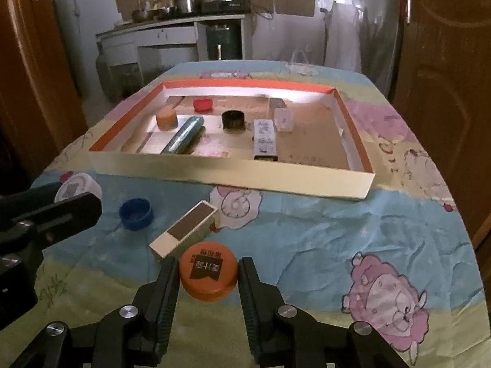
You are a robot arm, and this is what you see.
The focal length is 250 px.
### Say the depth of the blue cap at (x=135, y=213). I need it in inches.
I'd estimate 9 in.

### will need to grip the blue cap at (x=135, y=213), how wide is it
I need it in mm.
Roughly 30 mm.

